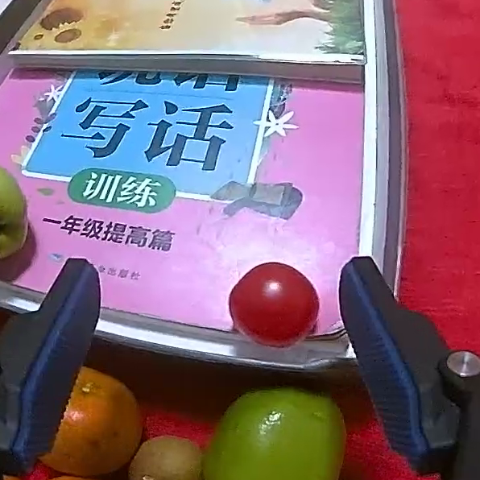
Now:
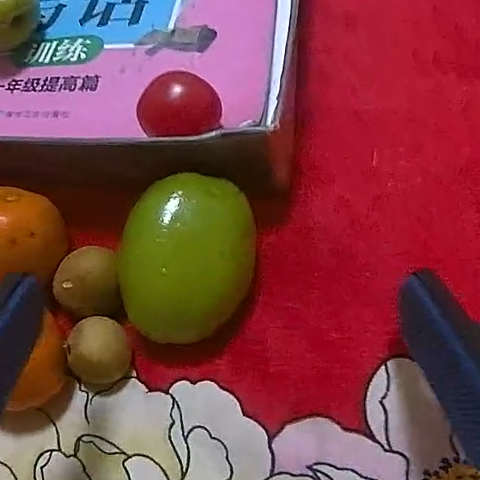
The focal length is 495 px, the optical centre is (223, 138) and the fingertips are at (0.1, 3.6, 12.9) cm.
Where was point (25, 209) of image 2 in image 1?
[105, 405]
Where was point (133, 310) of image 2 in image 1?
out of view
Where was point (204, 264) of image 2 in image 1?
out of view
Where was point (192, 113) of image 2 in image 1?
[289, 318]
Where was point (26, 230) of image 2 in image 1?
[108, 431]
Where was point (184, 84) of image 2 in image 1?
[281, 281]
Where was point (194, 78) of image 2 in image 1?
[292, 273]
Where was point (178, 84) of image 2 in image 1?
[275, 281]
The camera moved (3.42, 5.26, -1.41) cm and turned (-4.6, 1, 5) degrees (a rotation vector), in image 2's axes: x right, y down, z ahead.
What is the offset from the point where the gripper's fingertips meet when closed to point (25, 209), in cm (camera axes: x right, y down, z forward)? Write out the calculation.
In image 1: (105, 405)
Lens distortion: too large to triangulate
Estimated depth: about 15.7 cm
Right of the camera: about -6.7 cm
Down from the camera: about 2.4 cm
Offset = (right, down, depth) - fingertips = (-6.7, 2.4, 15.7) - (0.1, 3.6, 12.9) = (-6.8, -1.2, 2.8) cm
Between the fingers? no
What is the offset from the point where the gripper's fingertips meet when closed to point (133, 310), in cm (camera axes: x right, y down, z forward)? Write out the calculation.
In image 1: out of view, so can't triangulate
Estimated depth: about 14.2 cm
Right of the camera: about -2.7 cm
Down from the camera: about 5.2 cm
Offset = (right, down, depth) - fingertips = (-2.7, 5.2, 14.2) - (0.1, 3.6, 12.9) = (-2.8, 1.6, 1.3) cm
Between the fingers? no
